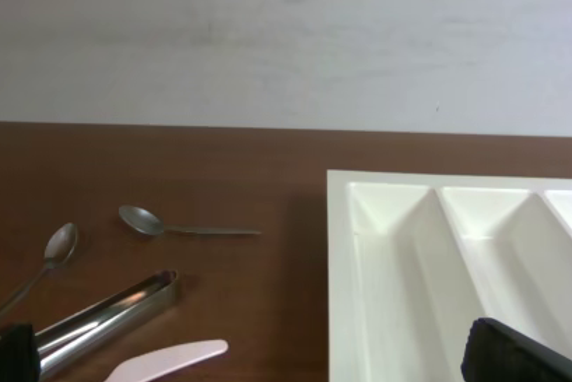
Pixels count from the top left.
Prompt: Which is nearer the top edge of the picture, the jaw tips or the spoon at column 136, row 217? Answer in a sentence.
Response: The spoon at column 136, row 217 is nearer the top of the picture than the jaw tips.

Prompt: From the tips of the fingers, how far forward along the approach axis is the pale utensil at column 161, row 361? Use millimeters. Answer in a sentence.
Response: Only counting the approach direction, the pale utensil at column 161, row 361 is forward of the fingertip plane by 144 mm.

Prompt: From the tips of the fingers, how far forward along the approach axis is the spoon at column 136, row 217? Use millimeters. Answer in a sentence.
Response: Only counting the approach direction, the spoon at column 136, row 217 is forward of the fingertip plane by 294 mm.

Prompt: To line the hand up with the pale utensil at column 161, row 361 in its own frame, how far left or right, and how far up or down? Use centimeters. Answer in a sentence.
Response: To center the pale utensil at column 161, row 361 on the tool axis, the gripper moves 6.0 cm to the left and 16.0 cm down.

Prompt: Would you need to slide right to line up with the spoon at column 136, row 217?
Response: no

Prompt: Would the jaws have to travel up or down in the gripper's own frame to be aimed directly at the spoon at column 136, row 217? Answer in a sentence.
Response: In the tool frame, the vertical direction toward the spoon at column 136, row 217 is down.

